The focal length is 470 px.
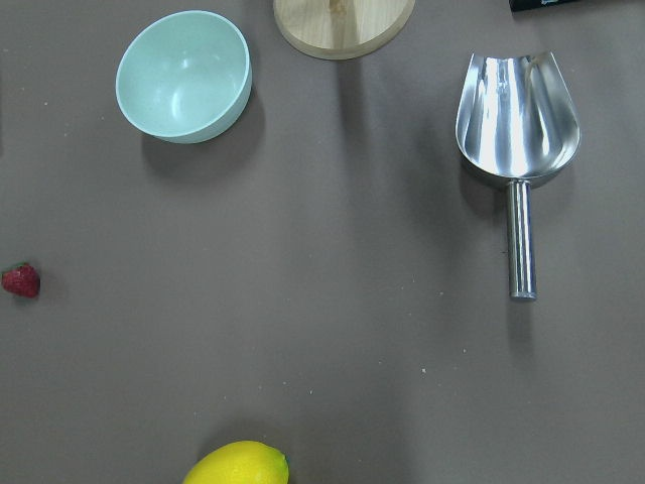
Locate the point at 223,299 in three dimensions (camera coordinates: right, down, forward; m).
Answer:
(-0.093, 0.055, 0.433)

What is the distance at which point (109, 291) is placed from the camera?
45.7 centimetres

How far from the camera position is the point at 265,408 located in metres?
0.40

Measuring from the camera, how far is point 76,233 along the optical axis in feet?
1.58

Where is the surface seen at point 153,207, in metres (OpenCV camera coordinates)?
(-0.172, -0.034, 0.471)

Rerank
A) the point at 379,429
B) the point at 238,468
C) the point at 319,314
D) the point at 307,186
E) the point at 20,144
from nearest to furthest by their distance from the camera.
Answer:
the point at 238,468 → the point at 379,429 → the point at 319,314 → the point at 307,186 → the point at 20,144

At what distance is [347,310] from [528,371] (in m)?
0.15

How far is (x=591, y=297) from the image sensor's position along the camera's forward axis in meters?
0.38

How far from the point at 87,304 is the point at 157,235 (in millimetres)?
96

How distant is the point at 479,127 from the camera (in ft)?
1.31

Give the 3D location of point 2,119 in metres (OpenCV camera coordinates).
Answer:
(-0.372, -0.140, 0.537)

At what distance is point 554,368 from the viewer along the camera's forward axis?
1.210ft

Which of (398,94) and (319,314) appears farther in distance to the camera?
(398,94)

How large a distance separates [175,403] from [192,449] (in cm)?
4.2

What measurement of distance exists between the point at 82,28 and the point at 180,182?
0.816ft

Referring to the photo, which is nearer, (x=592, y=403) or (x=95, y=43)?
(x=592, y=403)

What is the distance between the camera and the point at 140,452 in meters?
0.41

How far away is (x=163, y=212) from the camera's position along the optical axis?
0.47 m

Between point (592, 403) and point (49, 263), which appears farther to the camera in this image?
point (49, 263)

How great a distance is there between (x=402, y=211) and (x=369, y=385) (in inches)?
6.11

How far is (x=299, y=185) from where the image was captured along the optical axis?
1.468 feet

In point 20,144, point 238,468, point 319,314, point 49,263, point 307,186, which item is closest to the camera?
point 238,468
